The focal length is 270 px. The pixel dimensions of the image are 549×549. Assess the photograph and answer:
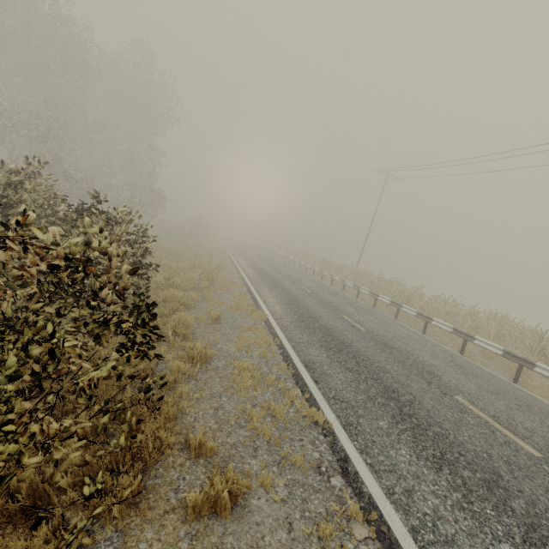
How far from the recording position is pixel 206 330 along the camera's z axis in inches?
313

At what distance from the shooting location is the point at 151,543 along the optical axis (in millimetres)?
2631

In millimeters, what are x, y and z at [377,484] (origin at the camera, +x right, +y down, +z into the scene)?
(1373, 2810, 3678)

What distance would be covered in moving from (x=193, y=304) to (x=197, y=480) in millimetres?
7131

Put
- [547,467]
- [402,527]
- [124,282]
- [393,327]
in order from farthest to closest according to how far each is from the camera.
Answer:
[393,327], [547,467], [402,527], [124,282]

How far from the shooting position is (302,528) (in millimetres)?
3008

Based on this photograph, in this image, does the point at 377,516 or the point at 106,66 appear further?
the point at 106,66

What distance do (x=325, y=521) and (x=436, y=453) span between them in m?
2.47

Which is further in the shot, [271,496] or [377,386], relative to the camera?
[377,386]

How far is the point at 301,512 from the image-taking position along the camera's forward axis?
3244 millimetres

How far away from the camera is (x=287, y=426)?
4.61m

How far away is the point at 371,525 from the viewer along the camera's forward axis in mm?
3221

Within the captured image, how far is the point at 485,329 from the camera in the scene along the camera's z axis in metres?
14.9

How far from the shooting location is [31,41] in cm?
1792

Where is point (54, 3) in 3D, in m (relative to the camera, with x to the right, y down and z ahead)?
(-14.60, -18.02, 18.22)

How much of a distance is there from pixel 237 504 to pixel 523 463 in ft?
15.9

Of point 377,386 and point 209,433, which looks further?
point 377,386

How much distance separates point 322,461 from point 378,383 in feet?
9.56

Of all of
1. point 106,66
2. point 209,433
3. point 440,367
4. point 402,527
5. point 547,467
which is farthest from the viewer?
point 106,66

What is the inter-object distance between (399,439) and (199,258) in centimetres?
1692

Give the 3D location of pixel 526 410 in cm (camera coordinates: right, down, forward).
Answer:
(614, 332, 670)

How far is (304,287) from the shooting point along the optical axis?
17.2 m
